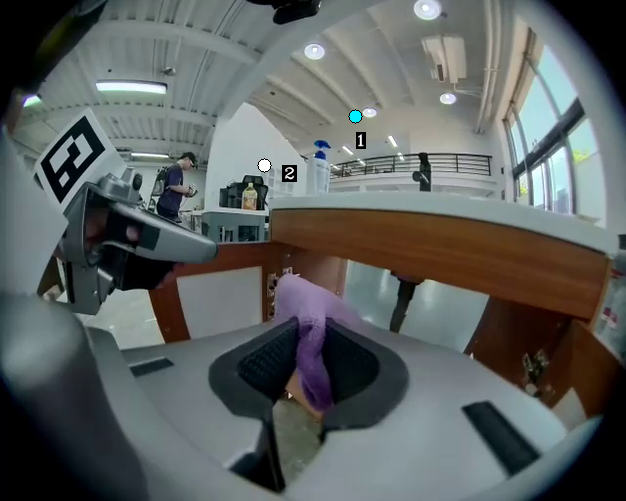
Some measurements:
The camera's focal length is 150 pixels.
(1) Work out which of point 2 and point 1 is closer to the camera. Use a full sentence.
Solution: For point 2 versus point 1, closer to the camera is point 2.
